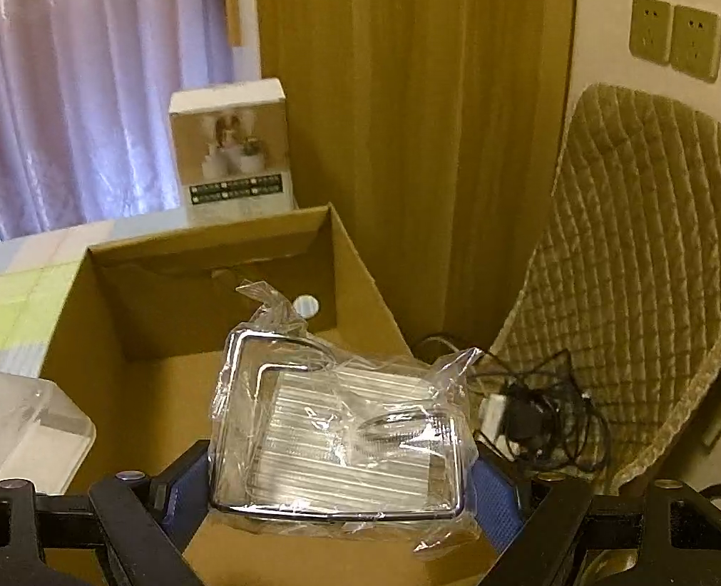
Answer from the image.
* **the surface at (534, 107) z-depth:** 32.2 inches
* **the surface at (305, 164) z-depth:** 30.4 inches
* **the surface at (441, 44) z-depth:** 28.5 inches
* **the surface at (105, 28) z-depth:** 49.1 inches
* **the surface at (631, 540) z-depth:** 2.9 inches
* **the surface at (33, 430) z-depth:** 6.0 inches
